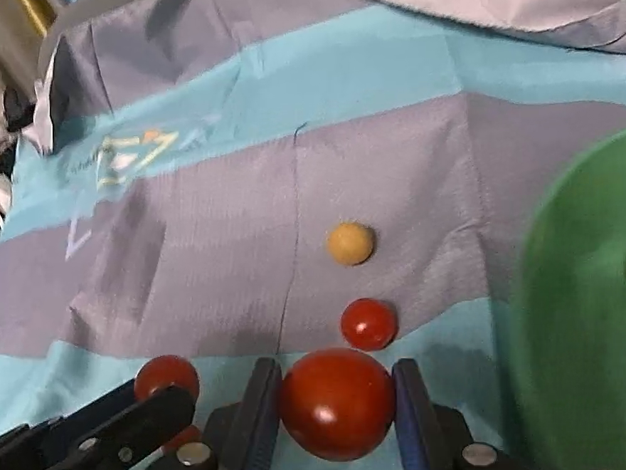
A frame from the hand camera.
Input: Locate the small red tomato located at x=369, y=324 first; is the green bowl located at x=567, y=338 on its left or right side in the image?
Output: Right
Input: Is the larger red tomato located at x=337, y=402 farther from the camera or closer to it than the small red tomato located at x=369, y=324?
Output: Closer
Input: to bring the yellow fruit located at x=350, y=243 to the larger red tomato located at x=337, y=402, closer to camera or farther from camera?
Output: Closer
Input: Check this for me: is the yellow fruit located at x=350, y=243 wider than 0.6 inches? True or false?
Output: True
Input: Which side of the image would the yellow fruit located at x=350, y=243 move toward on its way to the green bowl located at x=567, y=338, the left or the right?
Output: Right
